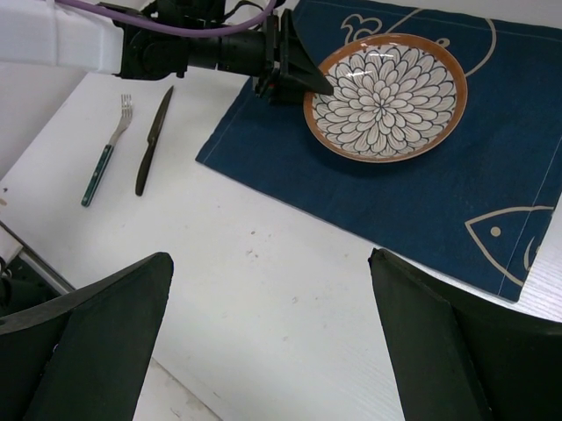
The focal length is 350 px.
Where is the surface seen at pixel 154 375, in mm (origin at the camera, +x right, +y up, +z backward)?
(-162, -206, -435)

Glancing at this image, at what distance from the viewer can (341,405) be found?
14.50 inches

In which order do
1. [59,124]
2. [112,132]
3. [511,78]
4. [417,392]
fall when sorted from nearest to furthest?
[417,392] → [511,78] → [112,132] → [59,124]

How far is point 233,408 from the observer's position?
0.40 m

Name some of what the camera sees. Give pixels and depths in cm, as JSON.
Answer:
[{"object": "plate", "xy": [385, 96], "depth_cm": 48.0}, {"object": "dinner table", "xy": [263, 263], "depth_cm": 45.1}, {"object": "blue placemat", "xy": [421, 202], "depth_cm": 42.0}]

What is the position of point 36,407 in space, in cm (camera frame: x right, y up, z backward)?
(-5.0, -3.9, -7.0)

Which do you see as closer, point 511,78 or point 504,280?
point 504,280

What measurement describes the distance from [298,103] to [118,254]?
35.1 centimetres

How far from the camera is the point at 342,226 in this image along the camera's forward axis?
17.20 inches

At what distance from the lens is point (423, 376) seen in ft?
0.31

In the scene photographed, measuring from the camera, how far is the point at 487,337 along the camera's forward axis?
6.5 cm

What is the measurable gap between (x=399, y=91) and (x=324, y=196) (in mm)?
181

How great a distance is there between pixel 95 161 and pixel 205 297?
0.34 metres

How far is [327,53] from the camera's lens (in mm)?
548

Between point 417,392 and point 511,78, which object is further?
point 511,78

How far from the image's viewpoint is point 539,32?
0.46 meters

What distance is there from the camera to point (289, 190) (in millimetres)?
477

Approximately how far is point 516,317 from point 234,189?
0.45 meters
